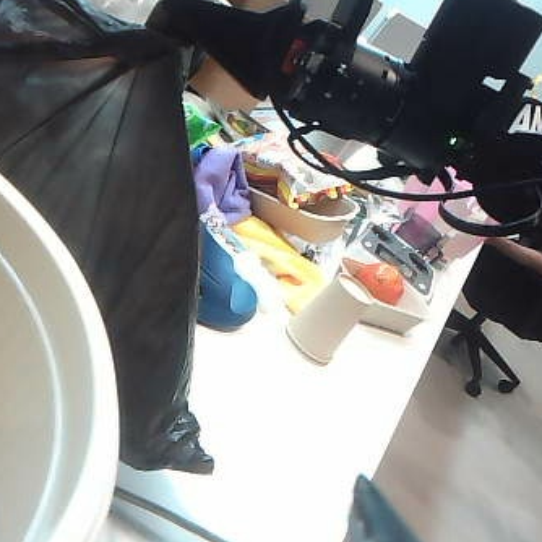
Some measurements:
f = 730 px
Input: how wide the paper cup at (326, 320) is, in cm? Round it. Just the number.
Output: 6
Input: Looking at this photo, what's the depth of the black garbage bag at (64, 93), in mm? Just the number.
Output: 464
